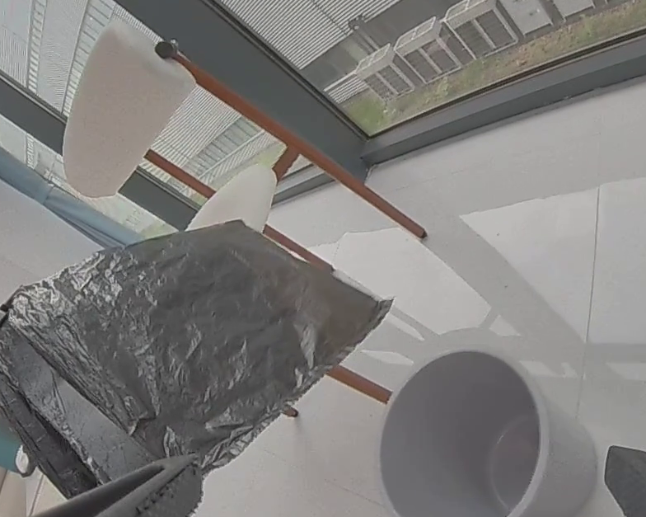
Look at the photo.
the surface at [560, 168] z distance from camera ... 748 mm
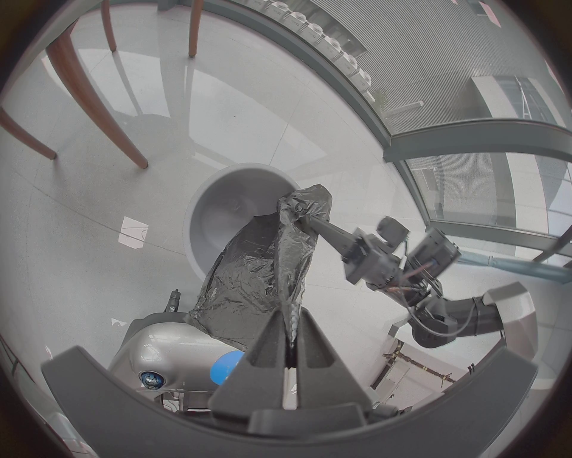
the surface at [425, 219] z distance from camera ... 1414 mm
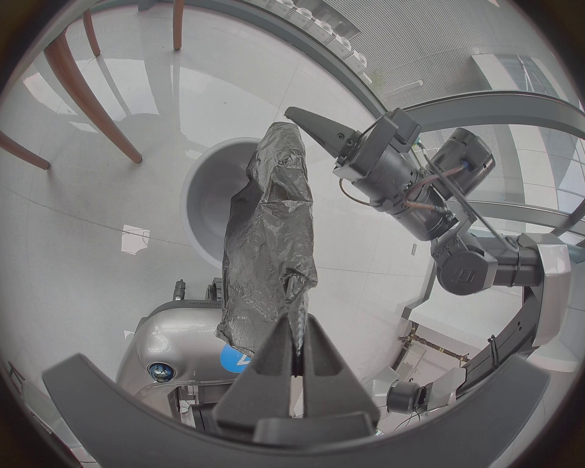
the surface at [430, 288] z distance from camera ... 1969 mm
